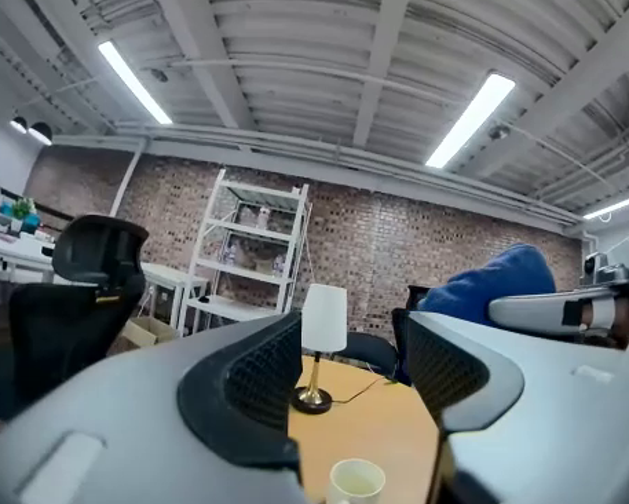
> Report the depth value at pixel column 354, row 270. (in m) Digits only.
2.5
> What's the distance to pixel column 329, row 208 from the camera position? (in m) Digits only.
2.6
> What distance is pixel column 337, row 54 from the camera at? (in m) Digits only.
1.3
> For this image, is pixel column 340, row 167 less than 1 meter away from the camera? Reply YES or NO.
NO
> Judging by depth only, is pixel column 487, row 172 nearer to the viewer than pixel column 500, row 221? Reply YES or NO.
YES
